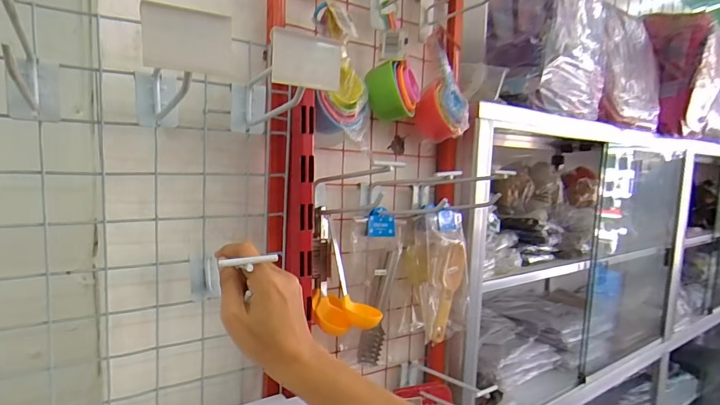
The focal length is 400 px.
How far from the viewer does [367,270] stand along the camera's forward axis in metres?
0.65

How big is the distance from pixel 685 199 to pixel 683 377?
3.145ft

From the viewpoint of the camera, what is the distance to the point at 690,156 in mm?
1384

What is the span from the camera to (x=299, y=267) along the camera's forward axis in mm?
489

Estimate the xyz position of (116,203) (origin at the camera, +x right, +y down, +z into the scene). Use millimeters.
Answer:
(-278, 2, 434)

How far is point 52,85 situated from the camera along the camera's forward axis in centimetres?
35.5

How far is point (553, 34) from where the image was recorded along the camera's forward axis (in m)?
0.81

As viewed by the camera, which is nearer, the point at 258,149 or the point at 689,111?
the point at 258,149

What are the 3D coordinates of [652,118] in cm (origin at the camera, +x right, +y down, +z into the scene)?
(74.8, -21.4, 112.7)

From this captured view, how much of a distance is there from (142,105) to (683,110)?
1.37m

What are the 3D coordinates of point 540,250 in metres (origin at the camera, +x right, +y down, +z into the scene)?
(0.421, 0.116, 0.998)

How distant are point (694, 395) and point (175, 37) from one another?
245.6cm

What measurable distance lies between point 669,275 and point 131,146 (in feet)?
5.34

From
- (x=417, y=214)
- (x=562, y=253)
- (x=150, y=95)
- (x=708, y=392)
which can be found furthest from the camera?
(x=708, y=392)

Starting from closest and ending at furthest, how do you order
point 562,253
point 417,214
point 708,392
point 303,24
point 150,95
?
point 150,95 → point 303,24 → point 417,214 → point 562,253 → point 708,392

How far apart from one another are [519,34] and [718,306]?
173.3cm

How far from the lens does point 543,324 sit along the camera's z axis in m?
1.24

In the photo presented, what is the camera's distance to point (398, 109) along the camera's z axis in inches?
23.57

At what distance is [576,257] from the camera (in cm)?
104.7

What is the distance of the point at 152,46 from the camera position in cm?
26.9

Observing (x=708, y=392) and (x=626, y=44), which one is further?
(x=708, y=392)

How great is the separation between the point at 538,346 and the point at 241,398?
35.59 inches
